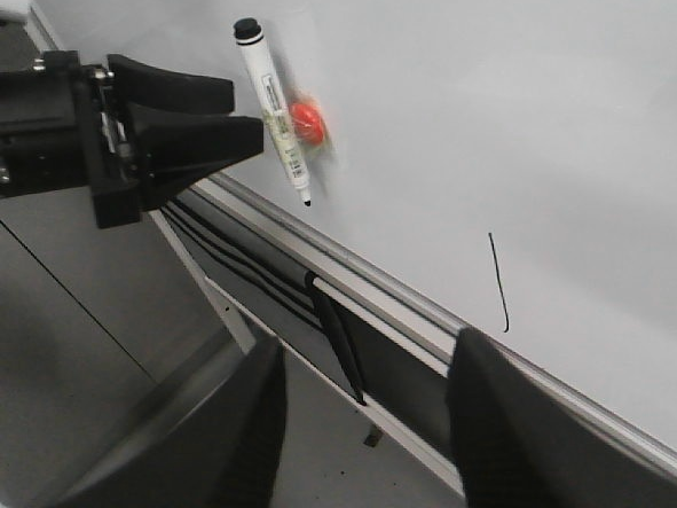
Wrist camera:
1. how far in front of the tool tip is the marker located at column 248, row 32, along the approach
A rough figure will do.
roughly 22 cm
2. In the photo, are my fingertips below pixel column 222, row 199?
yes
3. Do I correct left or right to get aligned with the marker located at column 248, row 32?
left
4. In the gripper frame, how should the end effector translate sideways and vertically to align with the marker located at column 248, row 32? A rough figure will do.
left by 6 cm, then up by 6 cm
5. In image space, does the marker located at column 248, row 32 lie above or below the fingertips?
above
